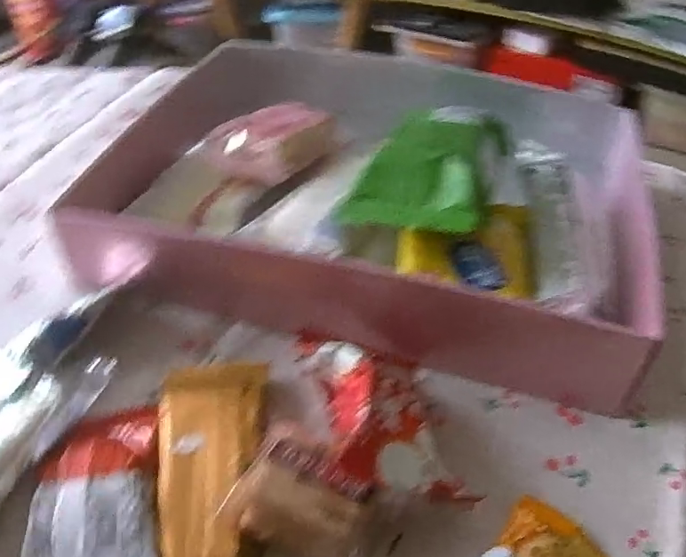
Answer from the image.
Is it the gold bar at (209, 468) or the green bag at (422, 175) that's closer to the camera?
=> The gold bar.
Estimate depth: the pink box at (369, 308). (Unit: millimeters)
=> Around 247 mm.
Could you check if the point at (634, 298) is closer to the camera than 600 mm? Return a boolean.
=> True
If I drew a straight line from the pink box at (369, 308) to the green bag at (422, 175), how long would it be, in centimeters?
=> Around 5.8 cm.
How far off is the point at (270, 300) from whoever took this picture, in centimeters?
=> Around 26.0 cm.
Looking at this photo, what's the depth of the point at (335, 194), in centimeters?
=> Around 29.9 cm.
